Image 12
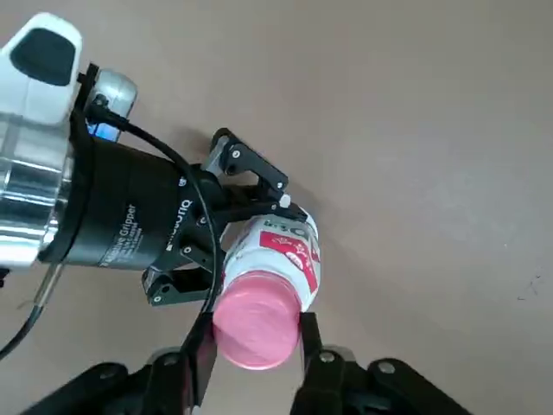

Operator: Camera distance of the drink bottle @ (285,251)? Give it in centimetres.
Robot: ~19 cm
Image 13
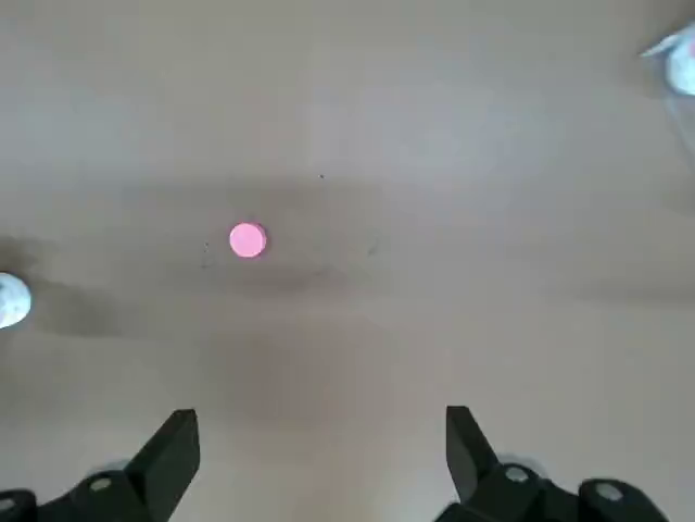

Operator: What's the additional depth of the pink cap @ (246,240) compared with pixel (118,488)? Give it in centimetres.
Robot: ~38 cm
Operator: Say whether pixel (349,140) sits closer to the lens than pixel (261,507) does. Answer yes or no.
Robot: yes
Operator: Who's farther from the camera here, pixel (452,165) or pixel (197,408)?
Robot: pixel (197,408)
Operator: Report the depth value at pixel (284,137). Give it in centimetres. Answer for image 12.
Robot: ~33 cm
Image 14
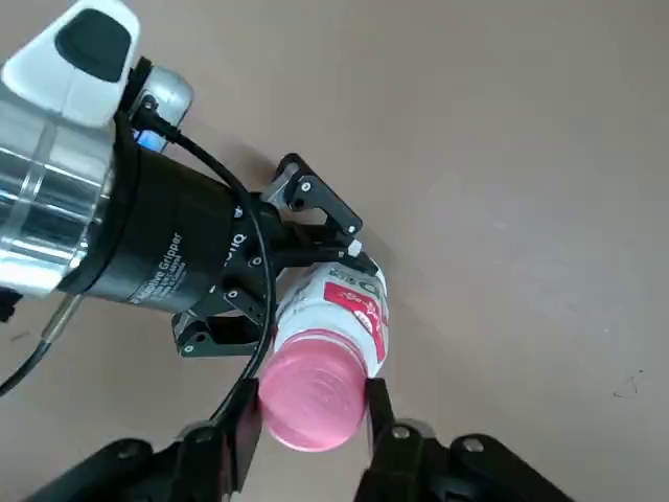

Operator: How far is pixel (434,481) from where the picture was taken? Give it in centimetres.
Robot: ~10 cm
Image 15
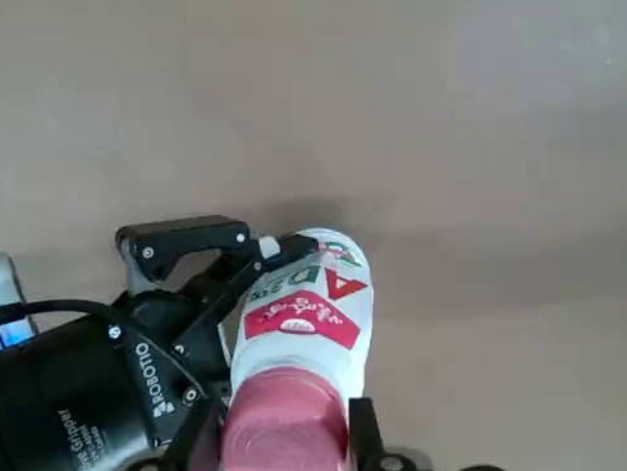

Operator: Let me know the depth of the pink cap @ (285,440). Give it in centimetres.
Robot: ~15 cm
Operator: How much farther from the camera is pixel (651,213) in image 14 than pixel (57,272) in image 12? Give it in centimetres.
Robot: 12 cm
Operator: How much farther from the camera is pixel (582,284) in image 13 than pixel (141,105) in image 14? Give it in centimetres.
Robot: 26 cm
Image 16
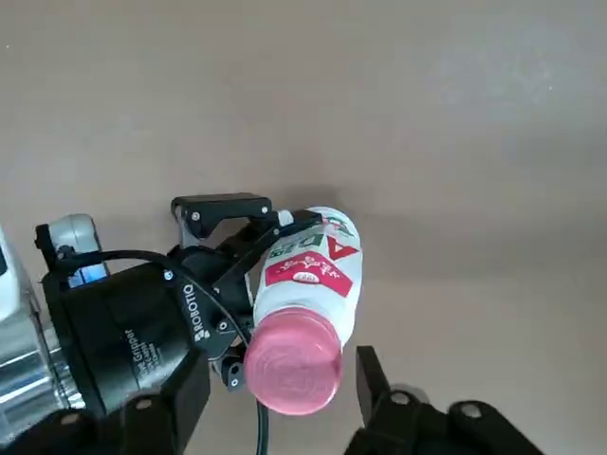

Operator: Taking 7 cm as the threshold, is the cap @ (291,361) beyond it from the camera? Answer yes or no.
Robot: yes
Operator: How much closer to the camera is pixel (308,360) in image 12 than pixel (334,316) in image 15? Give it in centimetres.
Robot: 9 cm
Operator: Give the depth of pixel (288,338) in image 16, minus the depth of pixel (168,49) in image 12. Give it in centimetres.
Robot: -18 cm
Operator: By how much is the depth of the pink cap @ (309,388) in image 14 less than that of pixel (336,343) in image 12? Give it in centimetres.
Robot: 21 cm
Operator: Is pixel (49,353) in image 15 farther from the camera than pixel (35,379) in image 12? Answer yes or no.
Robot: no
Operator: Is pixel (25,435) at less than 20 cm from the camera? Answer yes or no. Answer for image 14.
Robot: no
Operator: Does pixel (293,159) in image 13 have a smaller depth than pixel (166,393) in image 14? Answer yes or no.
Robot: no
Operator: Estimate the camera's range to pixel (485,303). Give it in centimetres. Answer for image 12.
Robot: ~34 cm
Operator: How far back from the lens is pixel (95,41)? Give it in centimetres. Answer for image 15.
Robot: ~32 cm
